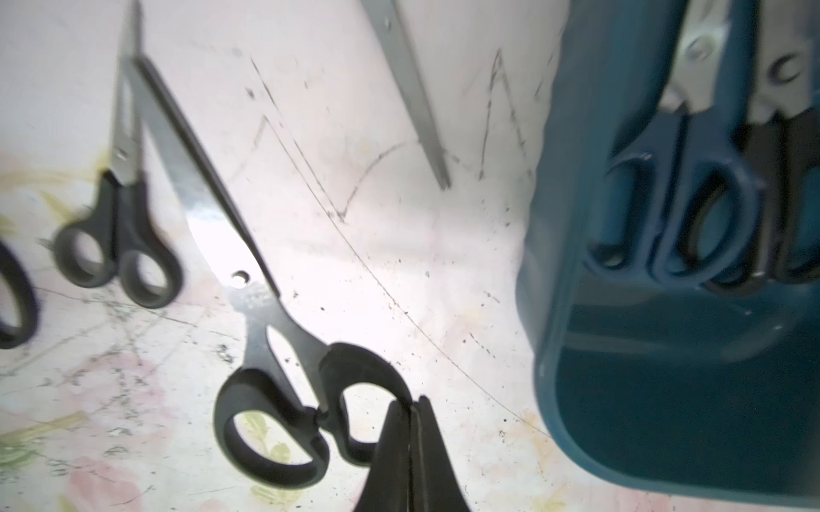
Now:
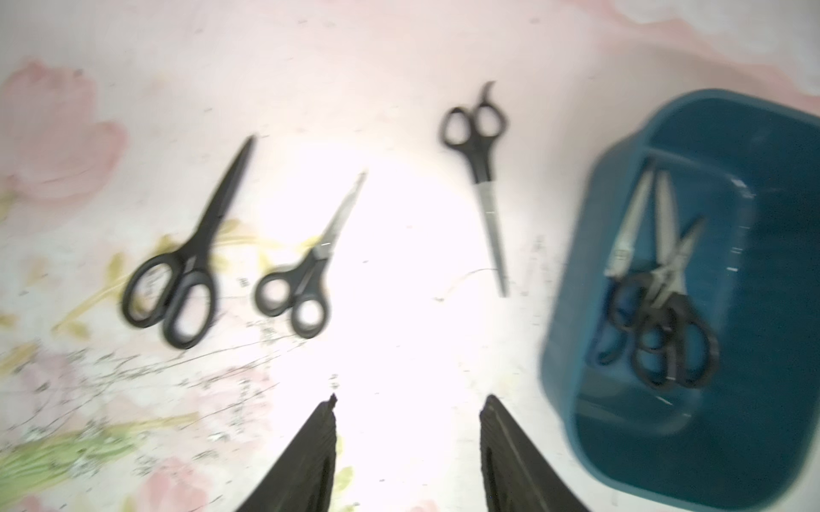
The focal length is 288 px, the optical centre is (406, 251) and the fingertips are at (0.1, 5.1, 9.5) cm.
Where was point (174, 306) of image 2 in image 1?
out of view
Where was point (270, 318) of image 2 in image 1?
[105, 288]
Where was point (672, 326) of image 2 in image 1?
[779, 176]
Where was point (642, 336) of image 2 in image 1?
[705, 210]
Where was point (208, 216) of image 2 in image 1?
out of view
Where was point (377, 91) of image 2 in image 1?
out of view
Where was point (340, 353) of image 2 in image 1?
[220, 316]
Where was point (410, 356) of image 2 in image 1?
[318, 305]
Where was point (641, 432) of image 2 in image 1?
[692, 357]
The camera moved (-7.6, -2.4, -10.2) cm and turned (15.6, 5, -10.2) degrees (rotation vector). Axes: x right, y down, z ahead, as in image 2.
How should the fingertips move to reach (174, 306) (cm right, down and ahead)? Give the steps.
In image 1: out of view, so can't triangulate
Depth by eye ~ 23.5 cm
Right of the camera ~ -18.9 cm
Down from the camera ~ 4.3 cm
Offset = (right, down, depth) - fingertips = (-18.9, 4.3, 23.5) - (0.1, 5.1, 9.5) = (-19.0, -0.8, 14.0) cm
Would the fingertips close on that exact spot? no
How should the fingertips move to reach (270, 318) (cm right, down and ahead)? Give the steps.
In image 1: (105, 288)
Lens distortion: small
Corrected for the turn = (105, 288) rotated by (-15.6, -5, 10.2) degrees = (19, 313)
Shift in x = 19 - 270 = -251 px
Pixels from centre = 19 - 406 = -387 px
Depth = (focal length * move right - pixels from centre * move ahead) / shift = (288 * (-7.6) - (-387) * (-10.2)) / (-251) = (-2188.8 - 3947.4) / (-251) = -6136.2 / (-251) = 24.4 cm
Right of the camera ~ -11.5 cm
Down from the camera ~ 5.4 cm
Offset = (right, down, depth) - fingertips = (-11.5, 5.4, 24.4) - (0.1, 5.1, 9.5) = (-11.6, 0.3, 14.9) cm
Would the fingertips close on that exact spot? no
